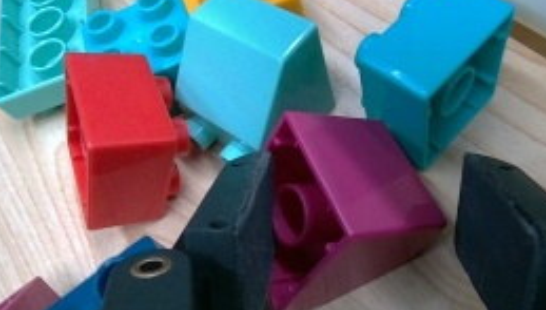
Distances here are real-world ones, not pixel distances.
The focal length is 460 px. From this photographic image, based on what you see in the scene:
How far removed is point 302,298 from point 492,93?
0.07 metres

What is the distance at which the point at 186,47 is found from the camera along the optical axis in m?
0.12

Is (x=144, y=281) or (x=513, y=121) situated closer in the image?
(x=144, y=281)

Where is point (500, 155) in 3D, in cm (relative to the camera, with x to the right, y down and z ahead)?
(5.8, 0.0, 11.1)

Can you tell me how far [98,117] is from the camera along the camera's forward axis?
0.10 m

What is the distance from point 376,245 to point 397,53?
0.04m

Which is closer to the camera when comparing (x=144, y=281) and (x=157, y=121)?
(x=144, y=281)

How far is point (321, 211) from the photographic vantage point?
0.282ft

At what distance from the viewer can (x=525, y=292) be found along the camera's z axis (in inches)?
2.58

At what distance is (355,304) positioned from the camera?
0.10 metres

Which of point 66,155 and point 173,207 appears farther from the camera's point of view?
point 66,155

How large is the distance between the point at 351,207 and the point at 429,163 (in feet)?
0.14

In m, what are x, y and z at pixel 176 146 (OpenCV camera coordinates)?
(-0.022, -0.002, 0.109)

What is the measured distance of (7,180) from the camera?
15.1cm

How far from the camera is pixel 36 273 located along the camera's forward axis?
13.1cm

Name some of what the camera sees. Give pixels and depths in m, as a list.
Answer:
- magenta sloped brick (348, 201): 0.079 m
- pale teal sloped brick (247, 66): 0.110 m
- blue-teal square brick (437, 66): 0.092 m
- mint plate (43, 26): 0.171 m
- red brick (117, 138): 0.102 m

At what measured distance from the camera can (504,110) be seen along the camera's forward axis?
0.12 metres

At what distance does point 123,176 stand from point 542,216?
0.283ft
